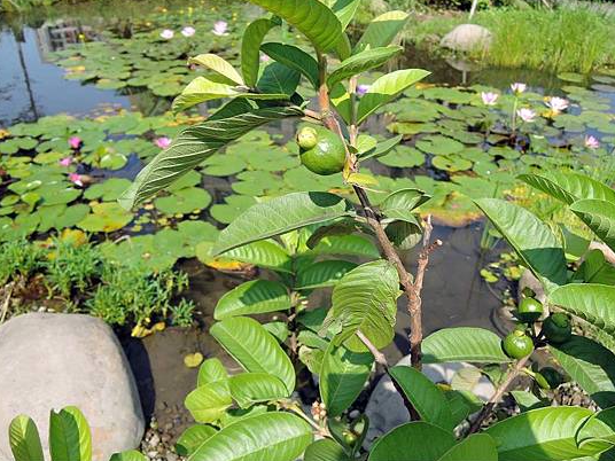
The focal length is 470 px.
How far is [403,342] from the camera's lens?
6.96 feet

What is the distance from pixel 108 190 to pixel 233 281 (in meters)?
1.05

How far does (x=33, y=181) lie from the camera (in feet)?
9.55

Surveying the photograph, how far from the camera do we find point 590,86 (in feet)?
15.6

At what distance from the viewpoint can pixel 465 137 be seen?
3578mm

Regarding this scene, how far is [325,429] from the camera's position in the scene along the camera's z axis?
690 mm

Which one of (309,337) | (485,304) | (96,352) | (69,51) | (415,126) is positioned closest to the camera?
(309,337)

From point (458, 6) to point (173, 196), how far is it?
6402mm

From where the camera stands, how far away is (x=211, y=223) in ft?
9.22

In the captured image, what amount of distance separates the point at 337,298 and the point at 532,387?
1.57ft

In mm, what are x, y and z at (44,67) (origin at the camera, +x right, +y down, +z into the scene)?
(-2932, -1822, 5349)

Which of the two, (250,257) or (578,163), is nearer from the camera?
(250,257)

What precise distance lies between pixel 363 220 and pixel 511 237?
20cm

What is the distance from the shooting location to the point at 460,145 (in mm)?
3448

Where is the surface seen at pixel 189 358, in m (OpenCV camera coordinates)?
(-0.50, 0.54, 2.04)

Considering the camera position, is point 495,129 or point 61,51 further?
point 61,51

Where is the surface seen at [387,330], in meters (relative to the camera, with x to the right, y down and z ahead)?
(0.09, 0.12, 0.55)

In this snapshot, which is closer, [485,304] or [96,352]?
[96,352]

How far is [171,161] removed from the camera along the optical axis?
49 cm

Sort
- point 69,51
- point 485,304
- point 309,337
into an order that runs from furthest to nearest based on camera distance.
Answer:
point 69,51 → point 485,304 → point 309,337

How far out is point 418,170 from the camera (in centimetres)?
329

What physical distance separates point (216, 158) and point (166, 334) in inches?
56.8

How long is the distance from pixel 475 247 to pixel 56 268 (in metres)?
2.16
